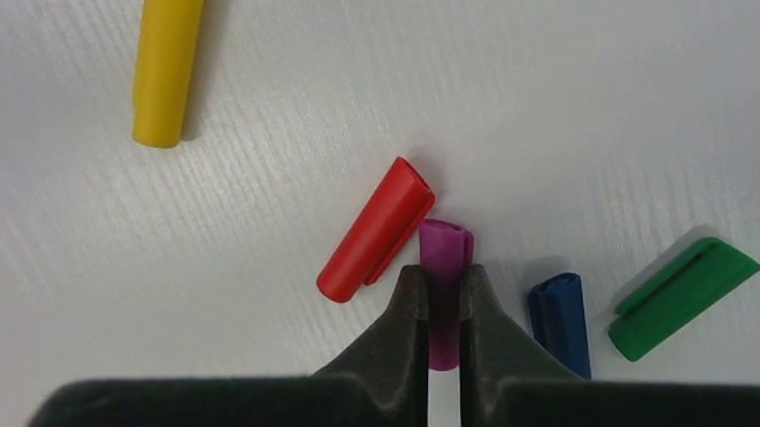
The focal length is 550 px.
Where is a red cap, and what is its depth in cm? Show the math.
Pixel: (402, 201)
Edges: (335, 301), (418, 175)
Apparent size = sqrt((418 - 335)**2 + (301 - 175)**2) = 151 px
Physical size ~ 4.1 cm
Distance from the camera = focal length * physical size / apparent size = 550 * 4.1 / 151 = 14.9 cm
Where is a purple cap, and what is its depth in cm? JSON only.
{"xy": [445, 243], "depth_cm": 13.9}
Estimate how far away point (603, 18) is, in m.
0.131
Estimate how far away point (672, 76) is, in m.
0.134
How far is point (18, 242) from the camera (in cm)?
15.3
